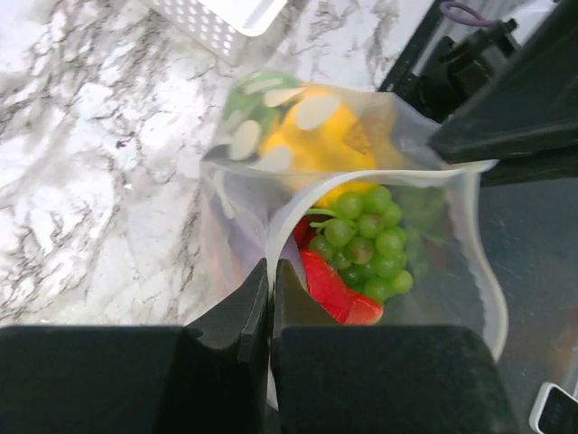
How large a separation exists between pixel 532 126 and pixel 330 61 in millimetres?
408

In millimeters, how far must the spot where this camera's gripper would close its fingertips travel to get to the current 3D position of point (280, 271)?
24

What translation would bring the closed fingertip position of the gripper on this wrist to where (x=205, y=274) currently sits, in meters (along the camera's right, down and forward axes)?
(-0.090, 0.040, 0.247)

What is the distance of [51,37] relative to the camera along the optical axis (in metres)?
0.367

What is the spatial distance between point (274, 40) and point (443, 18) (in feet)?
0.953

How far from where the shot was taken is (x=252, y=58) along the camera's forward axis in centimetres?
43.8

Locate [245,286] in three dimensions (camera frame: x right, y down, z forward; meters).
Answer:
(-0.014, 0.020, 0.108)

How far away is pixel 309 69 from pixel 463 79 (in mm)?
188

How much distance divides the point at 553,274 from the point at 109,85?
694 millimetres

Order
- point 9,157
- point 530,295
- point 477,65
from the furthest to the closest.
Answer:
point 530,295 → point 477,65 → point 9,157

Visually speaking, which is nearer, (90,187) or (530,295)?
(90,187)

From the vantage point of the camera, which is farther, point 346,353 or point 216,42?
point 216,42

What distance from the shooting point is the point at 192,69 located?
0.413m

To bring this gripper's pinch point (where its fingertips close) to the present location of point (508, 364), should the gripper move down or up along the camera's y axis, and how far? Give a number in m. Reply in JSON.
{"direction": "down", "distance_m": 0.196}

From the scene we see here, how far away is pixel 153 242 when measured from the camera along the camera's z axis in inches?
15.04

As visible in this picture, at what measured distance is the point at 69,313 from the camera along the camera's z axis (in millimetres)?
350

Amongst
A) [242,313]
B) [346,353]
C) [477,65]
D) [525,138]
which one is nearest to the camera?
[346,353]

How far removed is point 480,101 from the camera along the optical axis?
0.127 m

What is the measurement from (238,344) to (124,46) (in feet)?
1.409

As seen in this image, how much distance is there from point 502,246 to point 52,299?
59.6 centimetres

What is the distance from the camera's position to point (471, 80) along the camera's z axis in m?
0.403

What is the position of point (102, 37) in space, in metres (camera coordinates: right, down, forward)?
(-0.208, -0.202, 0.384)

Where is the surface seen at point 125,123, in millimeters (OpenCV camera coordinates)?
(-182, -107, 383)

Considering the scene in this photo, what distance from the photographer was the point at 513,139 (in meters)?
0.113

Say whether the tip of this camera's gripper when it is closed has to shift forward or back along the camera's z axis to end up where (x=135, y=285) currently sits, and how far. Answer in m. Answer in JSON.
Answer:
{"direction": "forward", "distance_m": 0.223}

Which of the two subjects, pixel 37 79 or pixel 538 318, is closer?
pixel 37 79

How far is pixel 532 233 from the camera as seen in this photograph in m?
0.564
